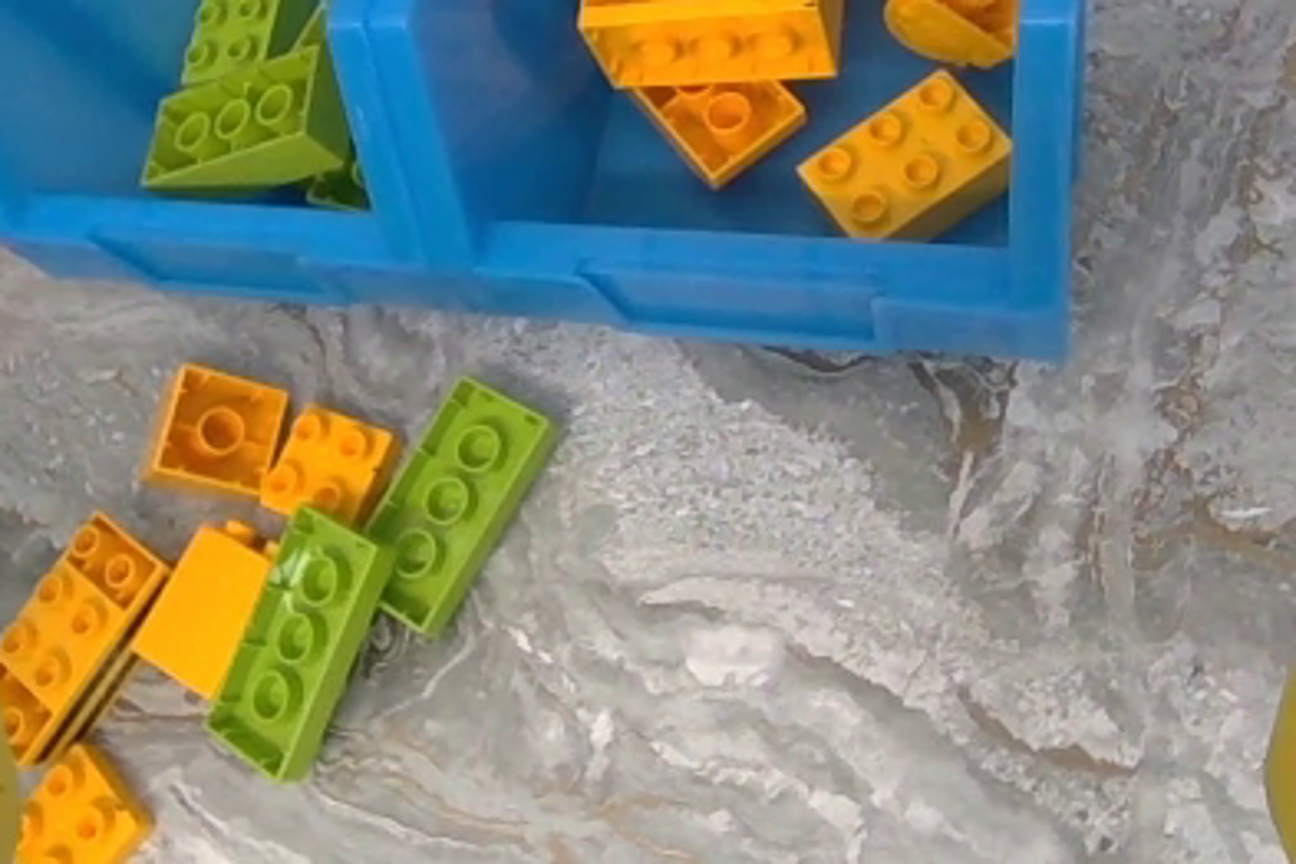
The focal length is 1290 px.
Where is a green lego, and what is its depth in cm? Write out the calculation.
Pixel: (311, 621)
Edge pixels: (251, 761), (348, 530)
Span in pixels = sqrt((348 - 251)^2 + (761 - 530)^2) = 251 px
Physical span: about 6.3 cm
Depth = focal length * physical span / span in pixels = 1290 * 6.3 / 251 = 32.4 cm
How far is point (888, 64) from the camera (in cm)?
37.1
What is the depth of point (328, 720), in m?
0.340
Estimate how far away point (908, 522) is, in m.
0.318
